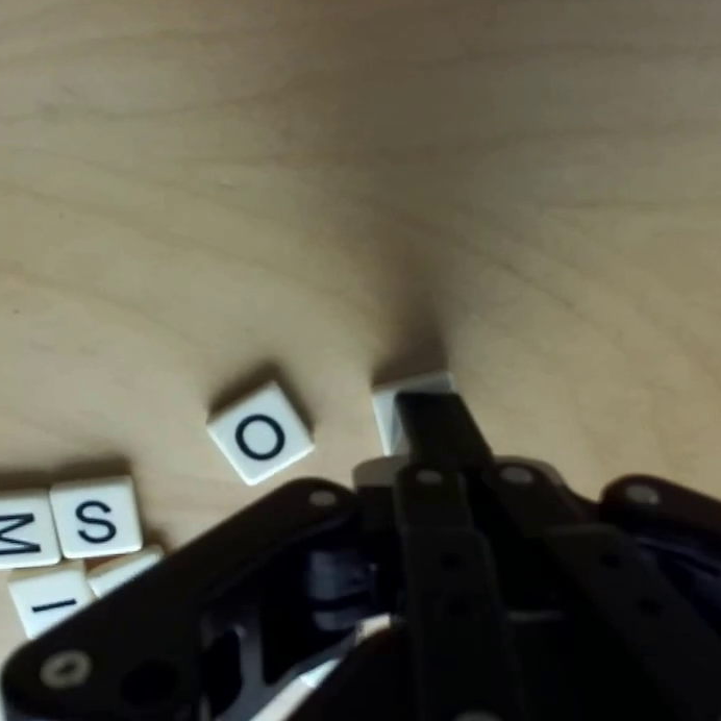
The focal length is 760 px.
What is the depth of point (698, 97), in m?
0.154
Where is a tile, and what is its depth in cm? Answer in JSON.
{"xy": [260, 436], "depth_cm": 17.2}
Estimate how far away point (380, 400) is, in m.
0.172
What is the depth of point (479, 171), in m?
0.158
